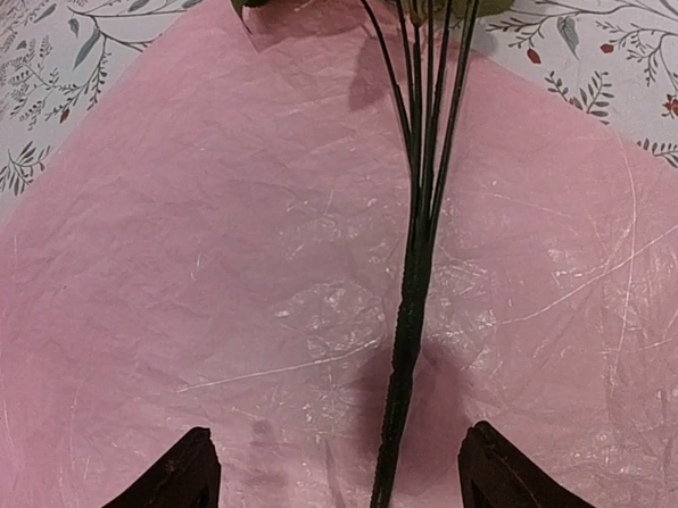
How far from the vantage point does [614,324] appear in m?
0.123

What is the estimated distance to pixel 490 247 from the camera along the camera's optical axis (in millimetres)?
138

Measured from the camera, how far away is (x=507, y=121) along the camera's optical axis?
150 millimetres

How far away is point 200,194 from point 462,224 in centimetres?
11.0

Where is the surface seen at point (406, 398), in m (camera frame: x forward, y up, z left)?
(0.129, -0.051, -0.024)

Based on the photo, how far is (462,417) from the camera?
12.5 cm

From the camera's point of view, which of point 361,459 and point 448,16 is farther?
point 448,16

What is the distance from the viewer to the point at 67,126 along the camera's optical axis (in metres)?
0.191

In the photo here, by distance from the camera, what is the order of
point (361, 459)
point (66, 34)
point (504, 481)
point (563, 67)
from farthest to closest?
point (66, 34) > point (563, 67) > point (361, 459) > point (504, 481)

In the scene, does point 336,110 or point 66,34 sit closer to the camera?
point 336,110

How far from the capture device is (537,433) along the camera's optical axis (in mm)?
119

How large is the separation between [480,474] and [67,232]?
208 mm

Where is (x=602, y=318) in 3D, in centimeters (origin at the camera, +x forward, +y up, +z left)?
(12.5, -2.5, -10.2)

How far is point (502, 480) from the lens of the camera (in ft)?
0.224

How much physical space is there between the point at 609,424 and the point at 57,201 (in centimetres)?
28.5

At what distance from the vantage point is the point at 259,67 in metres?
0.174

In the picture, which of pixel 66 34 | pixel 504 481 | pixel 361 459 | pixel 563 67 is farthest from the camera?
pixel 66 34

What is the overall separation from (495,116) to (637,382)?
0.415 ft

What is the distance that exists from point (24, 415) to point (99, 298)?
0.284 ft

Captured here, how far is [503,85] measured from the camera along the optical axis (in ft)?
0.506

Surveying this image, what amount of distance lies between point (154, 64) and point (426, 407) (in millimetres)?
223

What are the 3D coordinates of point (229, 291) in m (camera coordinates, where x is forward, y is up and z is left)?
(0.148, -0.015, 0.043)

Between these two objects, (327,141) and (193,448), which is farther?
(327,141)
